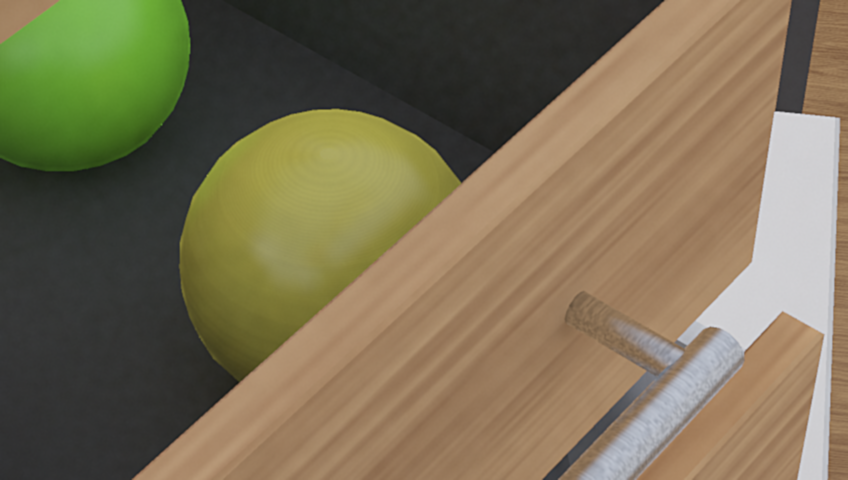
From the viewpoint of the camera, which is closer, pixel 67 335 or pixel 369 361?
pixel 369 361

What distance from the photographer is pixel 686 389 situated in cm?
49.7

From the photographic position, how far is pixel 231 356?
0.531 m

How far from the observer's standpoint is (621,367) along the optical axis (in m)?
0.557

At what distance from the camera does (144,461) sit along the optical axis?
551mm

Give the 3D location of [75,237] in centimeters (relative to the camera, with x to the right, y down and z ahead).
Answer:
(-8.4, -0.1, 59.7)

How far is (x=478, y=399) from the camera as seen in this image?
1.637 ft

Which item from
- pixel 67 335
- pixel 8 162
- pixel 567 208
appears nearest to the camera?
pixel 567 208

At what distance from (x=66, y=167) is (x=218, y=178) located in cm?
7.6

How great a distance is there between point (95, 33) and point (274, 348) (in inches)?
3.88

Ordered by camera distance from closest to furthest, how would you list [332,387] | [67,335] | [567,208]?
1. [332,387]
2. [567,208]
3. [67,335]

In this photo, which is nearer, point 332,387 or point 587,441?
point 332,387

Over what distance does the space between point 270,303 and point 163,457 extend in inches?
3.70

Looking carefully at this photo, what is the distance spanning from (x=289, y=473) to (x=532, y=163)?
0.079 metres

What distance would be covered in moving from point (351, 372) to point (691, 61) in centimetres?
10.8

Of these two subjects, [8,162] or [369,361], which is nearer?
[369,361]

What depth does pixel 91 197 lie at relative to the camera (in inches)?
23.89

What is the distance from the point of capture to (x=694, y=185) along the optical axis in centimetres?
54.0

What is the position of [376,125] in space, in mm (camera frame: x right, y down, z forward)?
(-10, -25, 535)

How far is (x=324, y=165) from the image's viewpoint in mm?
521

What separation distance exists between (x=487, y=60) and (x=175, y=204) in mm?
84

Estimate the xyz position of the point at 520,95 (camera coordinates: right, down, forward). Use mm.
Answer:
(23, -35, 598)

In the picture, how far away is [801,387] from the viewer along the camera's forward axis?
598 millimetres
